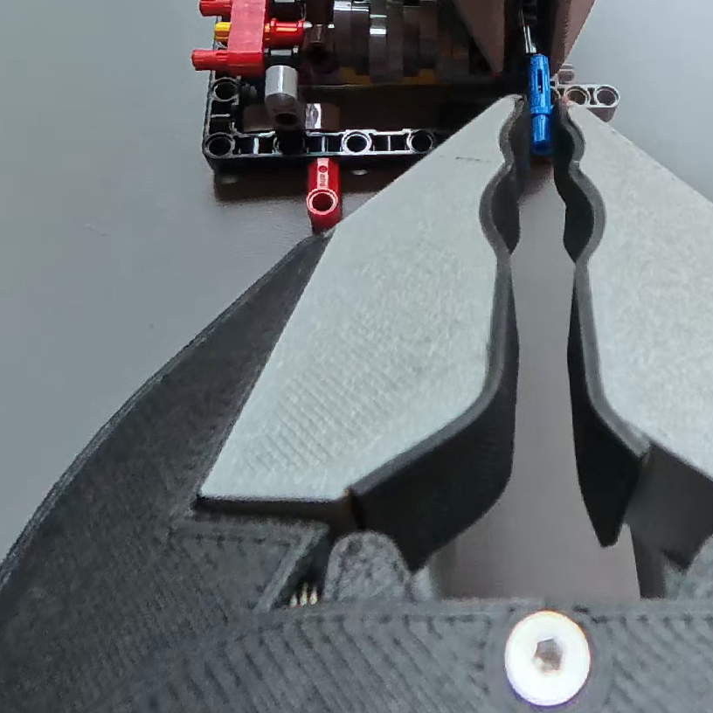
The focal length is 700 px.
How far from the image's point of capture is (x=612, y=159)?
103 millimetres

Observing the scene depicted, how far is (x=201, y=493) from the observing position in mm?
75

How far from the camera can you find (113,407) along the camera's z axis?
17.7 centimetres

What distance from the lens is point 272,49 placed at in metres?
0.166

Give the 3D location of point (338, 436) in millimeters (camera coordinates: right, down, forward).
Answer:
(-1, 7, 77)

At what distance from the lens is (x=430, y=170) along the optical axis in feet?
0.353

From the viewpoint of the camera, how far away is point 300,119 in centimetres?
16.9

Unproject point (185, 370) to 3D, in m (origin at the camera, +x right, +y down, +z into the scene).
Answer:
(-0.017, 0.000, 0.087)

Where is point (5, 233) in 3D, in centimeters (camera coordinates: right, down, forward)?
(-7.9, -3.3, 19.0)

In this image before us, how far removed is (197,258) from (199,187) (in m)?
0.019

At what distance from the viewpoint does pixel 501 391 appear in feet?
0.252

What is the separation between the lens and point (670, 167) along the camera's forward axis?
0.565 ft

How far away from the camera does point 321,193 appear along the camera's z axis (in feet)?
0.563
